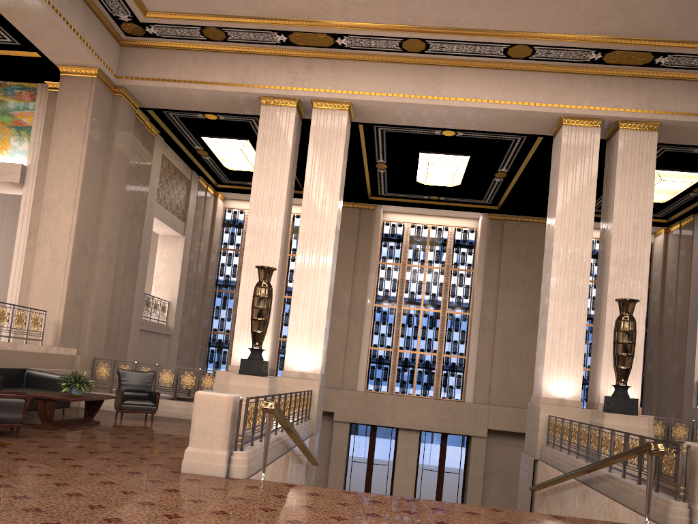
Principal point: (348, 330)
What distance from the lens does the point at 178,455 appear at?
22.8 feet

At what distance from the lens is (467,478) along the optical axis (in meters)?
17.3

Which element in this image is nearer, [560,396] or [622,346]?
[622,346]

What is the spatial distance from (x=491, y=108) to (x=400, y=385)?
929cm

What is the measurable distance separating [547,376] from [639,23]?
6070mm

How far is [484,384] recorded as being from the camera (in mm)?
17616

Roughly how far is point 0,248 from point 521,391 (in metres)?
15.8

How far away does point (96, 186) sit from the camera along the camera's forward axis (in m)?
11.7

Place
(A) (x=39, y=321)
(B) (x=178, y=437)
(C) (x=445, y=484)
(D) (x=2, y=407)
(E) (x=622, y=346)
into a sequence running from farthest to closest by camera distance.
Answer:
1. (C) (x=445, y=484)
2. (A) (x=39, y=321)
3. (E) (x=622, y=346)
4. (B) (x=178, y=437)
5. (D) (x=2, y=407)

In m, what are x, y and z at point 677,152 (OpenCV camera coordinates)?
(6.94, -3.77, 12.70)

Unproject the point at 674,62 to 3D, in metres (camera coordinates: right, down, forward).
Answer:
(5.79, -4.77, 10.68)

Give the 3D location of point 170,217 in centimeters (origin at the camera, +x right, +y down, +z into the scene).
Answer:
(-463, -293, 1558)

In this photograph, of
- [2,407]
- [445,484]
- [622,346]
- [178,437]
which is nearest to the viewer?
[2,407]

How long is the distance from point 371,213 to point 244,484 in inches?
539

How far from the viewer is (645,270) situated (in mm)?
10951

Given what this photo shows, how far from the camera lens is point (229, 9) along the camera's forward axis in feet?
34.8

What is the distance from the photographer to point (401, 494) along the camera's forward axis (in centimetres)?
1737

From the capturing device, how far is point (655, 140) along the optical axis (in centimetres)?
1113

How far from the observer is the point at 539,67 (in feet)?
36.8

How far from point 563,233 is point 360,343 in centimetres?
805

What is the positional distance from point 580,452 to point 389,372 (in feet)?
27.9

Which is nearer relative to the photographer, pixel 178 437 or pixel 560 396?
pixel 178 437

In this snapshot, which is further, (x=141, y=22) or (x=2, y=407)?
(x=141, y=22)
